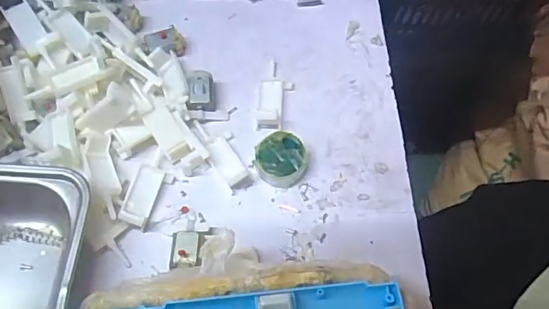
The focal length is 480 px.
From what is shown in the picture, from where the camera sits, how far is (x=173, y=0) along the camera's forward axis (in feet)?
1.244

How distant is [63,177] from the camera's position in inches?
10.45

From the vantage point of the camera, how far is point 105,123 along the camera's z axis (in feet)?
0.992

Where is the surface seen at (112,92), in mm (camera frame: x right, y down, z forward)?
(-100, -38, 290)

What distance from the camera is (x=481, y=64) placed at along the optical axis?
42.05 inches

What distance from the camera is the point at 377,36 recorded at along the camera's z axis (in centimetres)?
37.4

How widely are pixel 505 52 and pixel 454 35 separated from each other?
13.0cm

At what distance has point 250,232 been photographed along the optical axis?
0.298 meters

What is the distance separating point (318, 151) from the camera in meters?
0.328

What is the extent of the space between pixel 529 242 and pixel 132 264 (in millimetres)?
287

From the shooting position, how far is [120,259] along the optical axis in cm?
28.5

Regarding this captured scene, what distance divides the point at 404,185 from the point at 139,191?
171 millimetres

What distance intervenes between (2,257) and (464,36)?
3.160 ft

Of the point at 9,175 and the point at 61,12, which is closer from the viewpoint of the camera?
the point at 9,175

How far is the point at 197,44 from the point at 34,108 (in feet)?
0.414

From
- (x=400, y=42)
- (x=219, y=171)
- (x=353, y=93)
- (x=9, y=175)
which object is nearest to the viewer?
(x=9, y=175)

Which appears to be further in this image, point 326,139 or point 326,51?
point 326,51

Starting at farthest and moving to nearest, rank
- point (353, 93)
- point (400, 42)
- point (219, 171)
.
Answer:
1. point (400, 42)
2. point (353, 93)
3. point (219, 171)

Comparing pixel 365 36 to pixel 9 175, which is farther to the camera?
pixel 365 36

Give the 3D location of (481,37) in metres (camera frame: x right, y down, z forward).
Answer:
(0.423, -0.239, 1.016)

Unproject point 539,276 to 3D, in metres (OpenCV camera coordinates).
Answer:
(0.182, 0.085, 0.342)

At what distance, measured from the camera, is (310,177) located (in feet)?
1.045

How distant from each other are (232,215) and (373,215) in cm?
9.0
